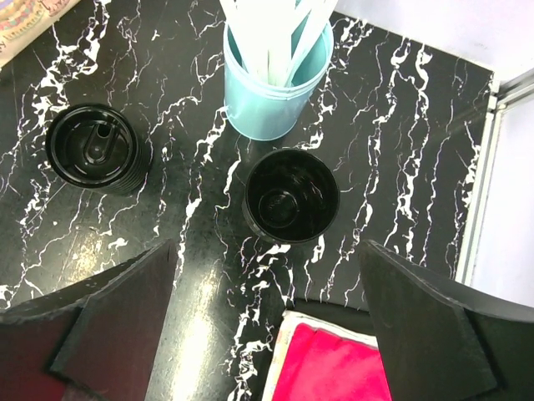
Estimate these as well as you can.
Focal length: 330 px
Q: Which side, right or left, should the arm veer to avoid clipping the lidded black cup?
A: right
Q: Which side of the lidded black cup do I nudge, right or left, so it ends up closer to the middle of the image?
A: left
